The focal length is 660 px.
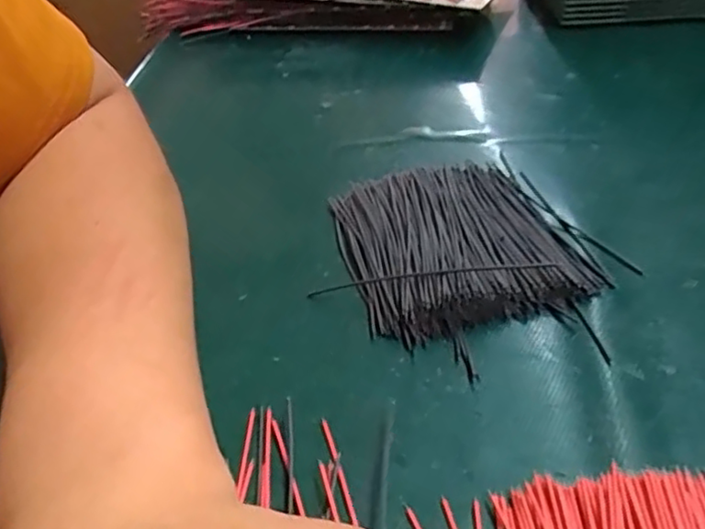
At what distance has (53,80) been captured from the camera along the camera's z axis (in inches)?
9.82

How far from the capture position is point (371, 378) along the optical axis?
0.269m

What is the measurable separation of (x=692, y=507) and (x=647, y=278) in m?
0.136

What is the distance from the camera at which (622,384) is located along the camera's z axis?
0.257 m

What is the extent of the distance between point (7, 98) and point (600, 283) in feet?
0.835

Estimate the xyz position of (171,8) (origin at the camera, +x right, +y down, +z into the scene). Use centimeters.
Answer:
(-18.2, -25.6, 66.4)

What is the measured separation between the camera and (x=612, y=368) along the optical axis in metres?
0.263

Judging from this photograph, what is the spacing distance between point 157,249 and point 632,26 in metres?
0.549

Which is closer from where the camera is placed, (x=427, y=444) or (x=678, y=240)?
(x=427, y=444)

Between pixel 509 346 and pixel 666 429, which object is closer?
pixel 666 429

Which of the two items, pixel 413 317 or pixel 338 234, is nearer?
pixel 413 317

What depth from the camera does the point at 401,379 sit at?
0.267m

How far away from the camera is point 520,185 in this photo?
385 millimetres

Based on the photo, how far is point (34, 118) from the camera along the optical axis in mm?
245

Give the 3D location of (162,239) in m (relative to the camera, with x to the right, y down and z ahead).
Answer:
(-0.072, -0.010, 0.253)

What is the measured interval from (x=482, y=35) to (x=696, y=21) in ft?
0.619

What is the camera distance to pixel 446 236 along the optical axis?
0.323 metres

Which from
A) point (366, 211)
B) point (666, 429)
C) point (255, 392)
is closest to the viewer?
point (666, 429)

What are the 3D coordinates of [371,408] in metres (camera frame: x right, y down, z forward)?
(0.007, 0.056, 0.257)

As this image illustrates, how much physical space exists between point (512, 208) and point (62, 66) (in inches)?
8.84

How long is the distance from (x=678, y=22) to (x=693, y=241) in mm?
366

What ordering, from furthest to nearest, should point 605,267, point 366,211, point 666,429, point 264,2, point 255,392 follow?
point 264,2
point 366,211
point 605,267
point 255,392
point 666,429

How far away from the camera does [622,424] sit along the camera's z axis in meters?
0.243
